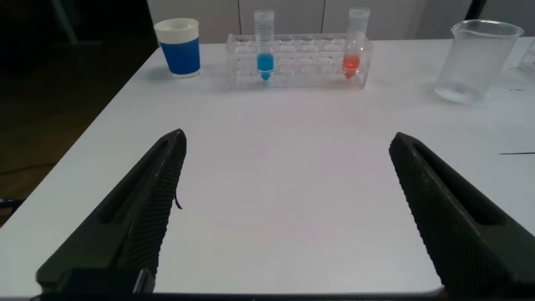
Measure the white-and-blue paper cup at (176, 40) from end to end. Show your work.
True span ≈ 10.8 cm
Edge pixels: (176, 18), (177, 77)
Span in pixels = √((177 - 176)² + (77 - 18)²) = 59 px
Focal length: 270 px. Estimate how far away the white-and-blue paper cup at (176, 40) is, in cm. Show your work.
Depth = focal length · true span / span in pixels = 270 · 10.8 / 59 = 49.4 cm
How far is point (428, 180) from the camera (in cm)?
9.1
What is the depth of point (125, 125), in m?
0.399
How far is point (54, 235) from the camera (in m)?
0.260
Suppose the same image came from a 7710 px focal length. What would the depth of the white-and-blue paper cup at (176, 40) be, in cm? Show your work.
Depth = focal length · true span / span in pixels = 7710 · 10.8 / 59 = 1411.3 cm
